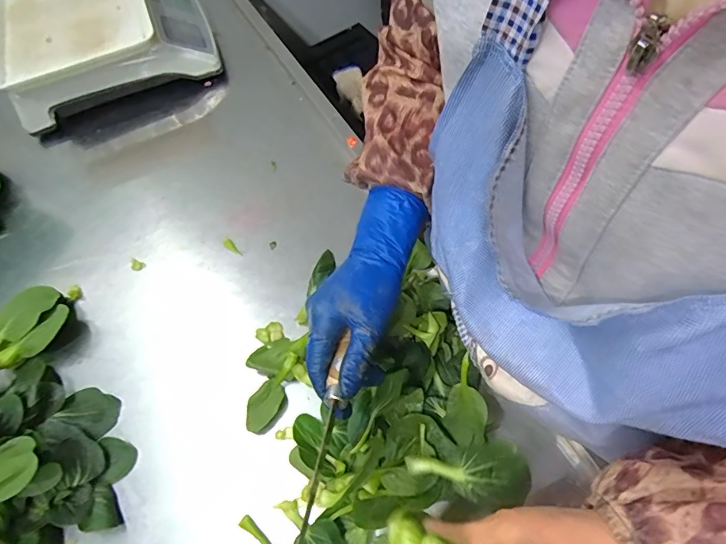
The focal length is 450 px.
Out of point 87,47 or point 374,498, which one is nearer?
point 374,498

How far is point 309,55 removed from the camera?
1075 mm

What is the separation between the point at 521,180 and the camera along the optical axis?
0.746ft

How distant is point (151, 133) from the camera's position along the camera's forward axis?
0.704 m

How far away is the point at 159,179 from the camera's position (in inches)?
24.65

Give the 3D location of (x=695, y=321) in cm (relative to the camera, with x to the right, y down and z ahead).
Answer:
(13.1, 1.9, 16.9)

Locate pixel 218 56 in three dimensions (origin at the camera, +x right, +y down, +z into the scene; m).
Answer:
(-0.208, -0.314, 0.677)

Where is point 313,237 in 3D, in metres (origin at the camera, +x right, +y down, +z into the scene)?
(-0.056, -0.040, 0.532)

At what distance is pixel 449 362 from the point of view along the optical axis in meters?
0.422

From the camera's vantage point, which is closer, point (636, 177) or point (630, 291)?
point (636, 177)

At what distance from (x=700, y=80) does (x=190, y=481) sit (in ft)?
1.503

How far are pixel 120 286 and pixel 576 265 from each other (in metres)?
0.486

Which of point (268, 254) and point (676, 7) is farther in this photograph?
point (268, 254)

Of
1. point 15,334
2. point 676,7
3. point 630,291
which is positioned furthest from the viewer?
point 15,334

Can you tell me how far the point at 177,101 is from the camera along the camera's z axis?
0.679 m

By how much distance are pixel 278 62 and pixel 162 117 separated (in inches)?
7.45

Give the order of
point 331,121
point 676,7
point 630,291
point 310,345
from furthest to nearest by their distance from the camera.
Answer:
point 331,121
point 310,345
point 630,291
point 676,7

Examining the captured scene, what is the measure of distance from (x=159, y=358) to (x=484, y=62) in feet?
1.377

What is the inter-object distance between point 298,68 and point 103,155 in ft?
1.044

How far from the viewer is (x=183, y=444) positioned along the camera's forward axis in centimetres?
43.4

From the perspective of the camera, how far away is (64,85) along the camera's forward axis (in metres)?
0.601

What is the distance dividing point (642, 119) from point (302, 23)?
3.407ft

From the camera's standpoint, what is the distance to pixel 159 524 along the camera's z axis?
1.302 feet
